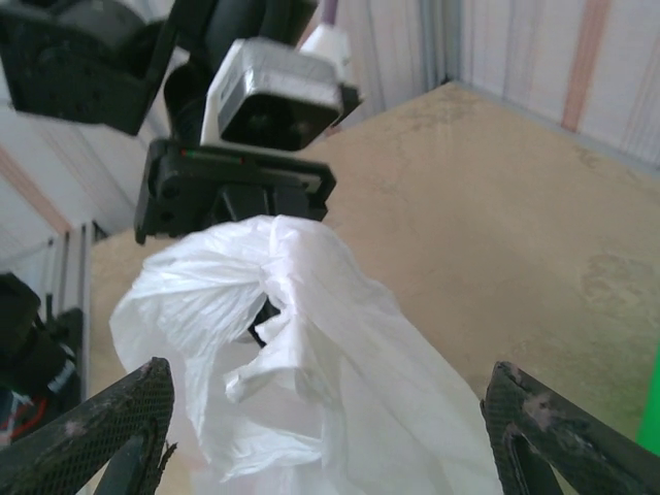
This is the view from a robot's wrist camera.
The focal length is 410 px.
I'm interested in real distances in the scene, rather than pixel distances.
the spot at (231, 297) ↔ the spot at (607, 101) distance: 602 mm
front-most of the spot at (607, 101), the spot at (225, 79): the spot at (225, 79)
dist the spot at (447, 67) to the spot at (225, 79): 757 mm
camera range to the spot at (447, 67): 805 mm
